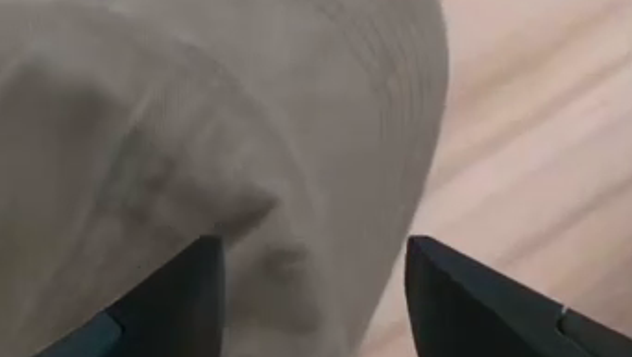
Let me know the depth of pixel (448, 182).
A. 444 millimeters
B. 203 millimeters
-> B
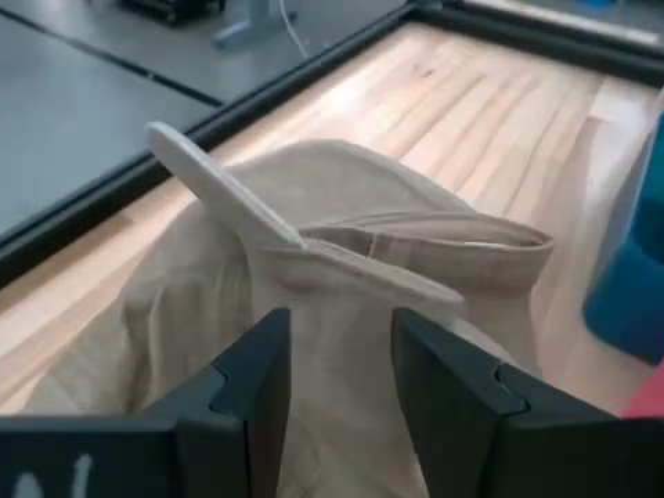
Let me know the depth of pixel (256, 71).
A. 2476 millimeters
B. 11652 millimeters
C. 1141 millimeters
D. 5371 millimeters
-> A
